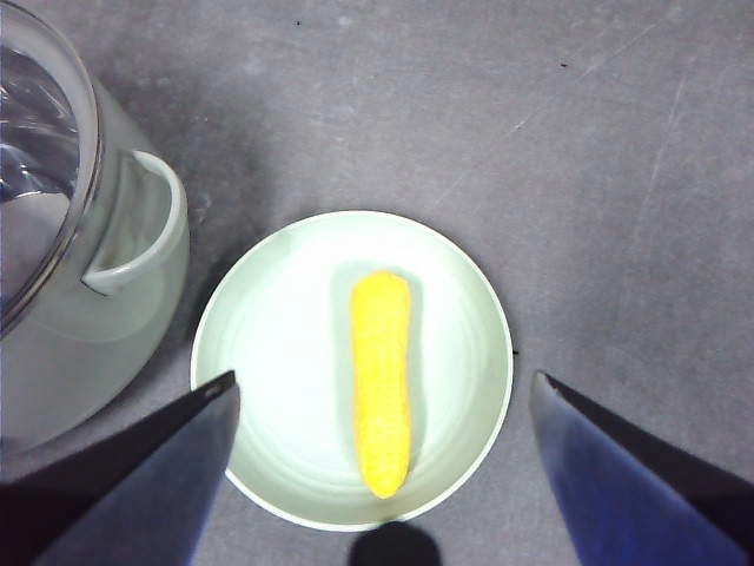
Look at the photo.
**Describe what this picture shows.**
A long yellow object that looks like an ear of corn lies on a pale green plate on a dark grey surface, with a pot with a glass lid to the left and dark gripper fingers at the bottom.

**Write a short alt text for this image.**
A yellow corn-like item on a pale round plate beside a lidded pot.

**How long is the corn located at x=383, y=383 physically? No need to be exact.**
Best guess, 14 centimeters.

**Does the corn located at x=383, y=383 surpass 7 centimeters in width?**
no

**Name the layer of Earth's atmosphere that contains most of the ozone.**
The stratosphere

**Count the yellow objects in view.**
One

